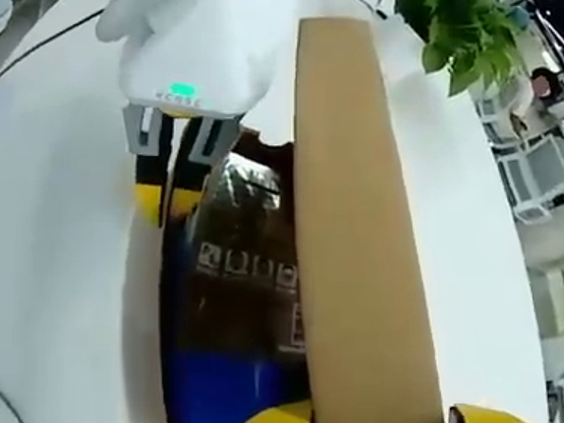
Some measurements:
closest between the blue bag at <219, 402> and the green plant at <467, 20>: The blue bag
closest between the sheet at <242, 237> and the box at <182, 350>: The box
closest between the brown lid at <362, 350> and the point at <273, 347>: The brown lid at <362, 350>
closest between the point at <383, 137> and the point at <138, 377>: The point at <383, 137>
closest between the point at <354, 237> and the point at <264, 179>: The point at <354, 237>
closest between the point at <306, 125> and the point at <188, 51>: The point at <188, 51>
